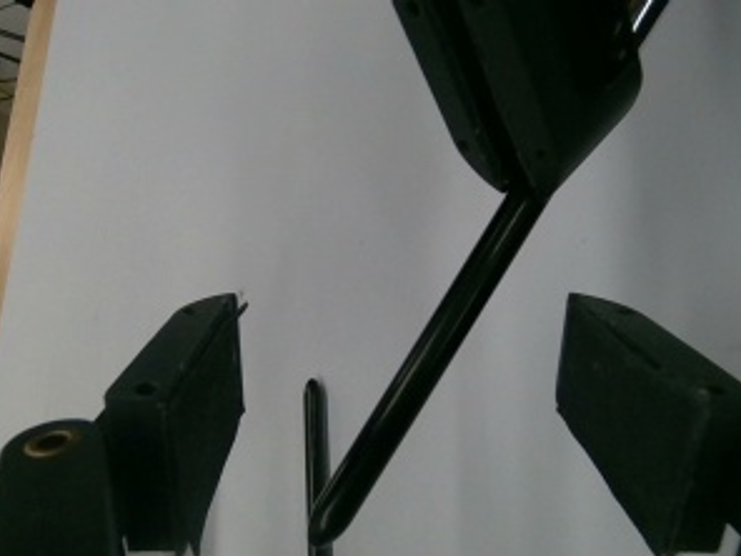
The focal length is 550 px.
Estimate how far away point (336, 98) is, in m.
0.252
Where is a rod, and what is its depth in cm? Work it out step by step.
Location: (336, 507)
Edge pixels: (313, 544), (530, 195)
Span in the image = √((530 - 313)² + (544 - 195)²) = 411 px
Real span ≈ 7.6 cm
Distance from the camera = focal length × real span / span in the image = 550 × 7.6 / 411 = 10.2 cm
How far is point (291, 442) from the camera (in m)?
0.227
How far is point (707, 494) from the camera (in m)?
0.068
